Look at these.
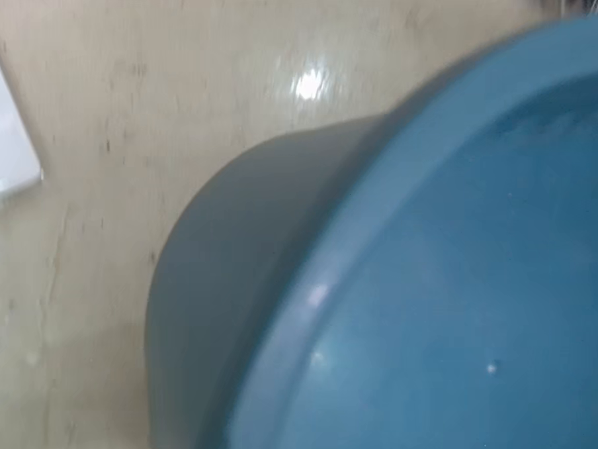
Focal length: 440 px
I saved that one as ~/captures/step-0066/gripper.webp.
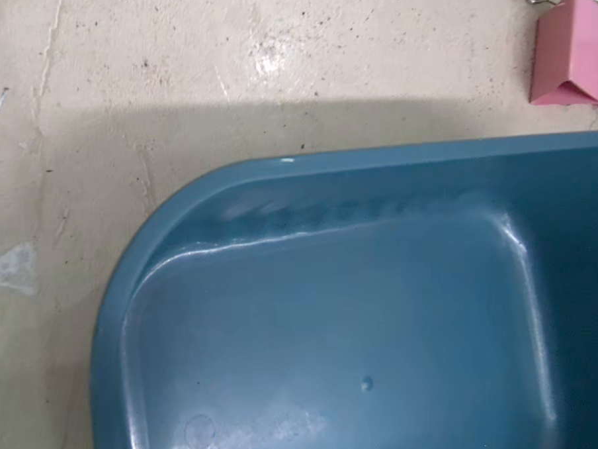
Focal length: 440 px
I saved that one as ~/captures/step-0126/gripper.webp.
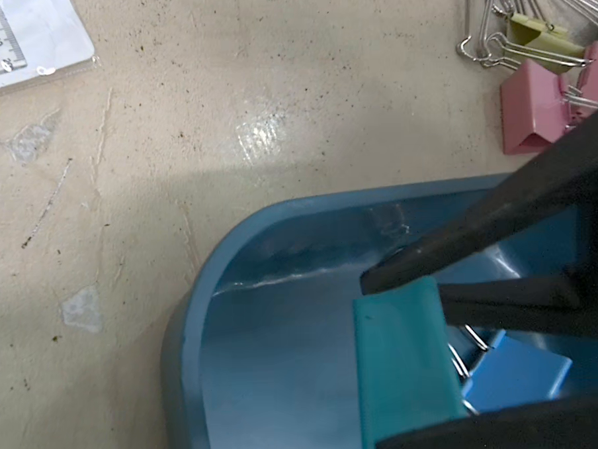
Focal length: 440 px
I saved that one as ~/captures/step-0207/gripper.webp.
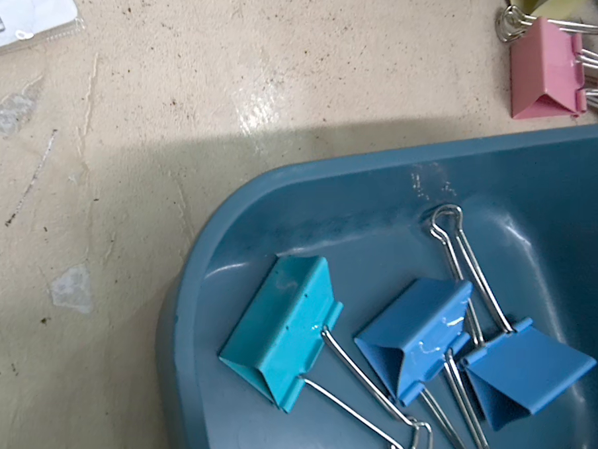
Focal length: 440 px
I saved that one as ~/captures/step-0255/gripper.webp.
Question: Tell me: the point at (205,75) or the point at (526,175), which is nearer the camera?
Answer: point at (205,75)

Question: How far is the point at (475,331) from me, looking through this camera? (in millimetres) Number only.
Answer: 241

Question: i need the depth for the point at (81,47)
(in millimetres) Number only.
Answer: 166

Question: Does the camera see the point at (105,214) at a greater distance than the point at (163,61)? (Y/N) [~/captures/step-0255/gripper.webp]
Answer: N.

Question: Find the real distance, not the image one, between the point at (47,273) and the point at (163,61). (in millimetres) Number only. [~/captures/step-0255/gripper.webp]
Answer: 97

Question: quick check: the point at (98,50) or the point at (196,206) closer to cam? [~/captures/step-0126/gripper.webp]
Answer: point at (196,206)

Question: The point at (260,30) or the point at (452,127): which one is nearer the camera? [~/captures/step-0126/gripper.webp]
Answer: point at (260,30)

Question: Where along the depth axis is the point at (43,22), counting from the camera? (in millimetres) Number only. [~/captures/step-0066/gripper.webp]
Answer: 156

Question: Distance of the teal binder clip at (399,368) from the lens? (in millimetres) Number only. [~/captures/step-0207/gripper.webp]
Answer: 133

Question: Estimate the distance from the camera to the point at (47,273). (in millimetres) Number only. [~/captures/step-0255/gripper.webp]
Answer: 142

